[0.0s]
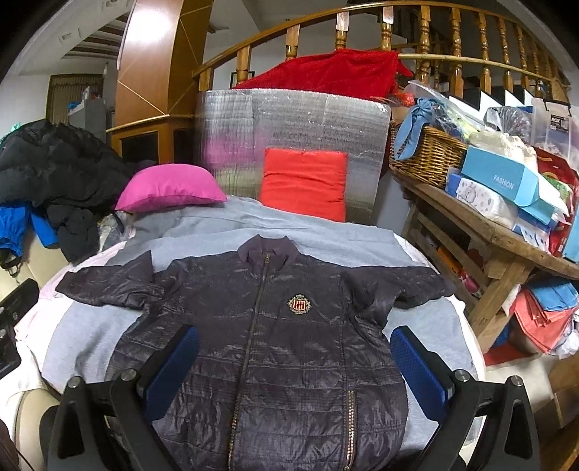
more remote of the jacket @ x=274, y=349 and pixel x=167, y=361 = The jacket @ x=274, y=349.
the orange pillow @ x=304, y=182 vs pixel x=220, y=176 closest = The orange pillow @ x=304, y=182.
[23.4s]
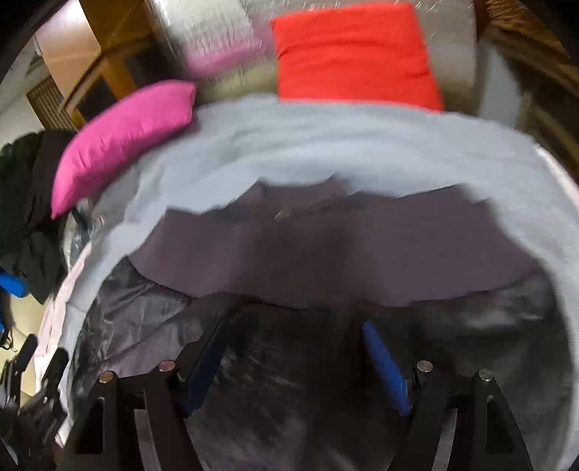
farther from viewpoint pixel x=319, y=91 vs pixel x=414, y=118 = Pixel x=319, y=91.
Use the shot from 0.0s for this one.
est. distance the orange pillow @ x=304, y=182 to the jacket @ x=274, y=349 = 31.2 in.
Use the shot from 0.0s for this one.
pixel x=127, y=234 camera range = 27.3 in.
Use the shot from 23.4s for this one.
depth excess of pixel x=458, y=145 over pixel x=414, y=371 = 7.0 in.
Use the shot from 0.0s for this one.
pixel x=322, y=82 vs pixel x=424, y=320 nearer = Pixel x=424, y=320.
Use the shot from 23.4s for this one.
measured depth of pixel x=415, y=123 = 11.6 in.
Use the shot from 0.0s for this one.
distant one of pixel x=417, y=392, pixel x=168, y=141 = Pixel x=168, y=141.
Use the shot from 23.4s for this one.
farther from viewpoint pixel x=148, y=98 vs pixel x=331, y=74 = Pixel x=331, y=74.
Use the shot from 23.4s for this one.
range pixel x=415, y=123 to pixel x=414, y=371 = 14.4 in.
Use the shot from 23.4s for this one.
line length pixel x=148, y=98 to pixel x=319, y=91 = 14.1 in.
